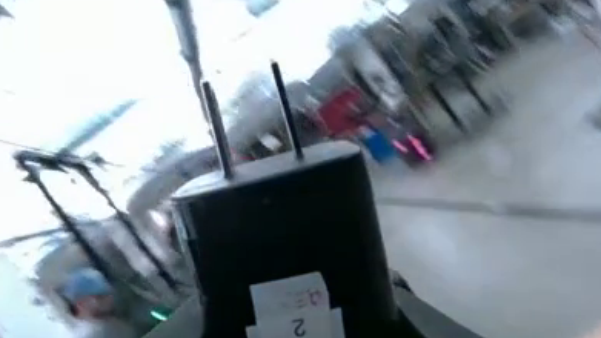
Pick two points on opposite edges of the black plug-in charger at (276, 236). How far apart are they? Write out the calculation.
Physical span ~ 2.9 cm
Endpoints: (189, 257), (376, 212)
Apparent span = sqrt((376 - 189)**2 + (257 - 212)**2) = 192 px
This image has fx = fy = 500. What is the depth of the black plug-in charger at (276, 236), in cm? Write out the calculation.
Distance = focal length * physical span / apparent span = 500 * 2.9 / 192 = 7.6 cm
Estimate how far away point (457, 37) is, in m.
4.986
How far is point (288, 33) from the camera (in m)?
4.839
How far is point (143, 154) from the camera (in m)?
4.379
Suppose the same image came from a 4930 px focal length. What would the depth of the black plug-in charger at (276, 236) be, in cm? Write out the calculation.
Distance = focal length * physical span / apparent span = 4930 * 2.9 / 192 = 74.5 cm
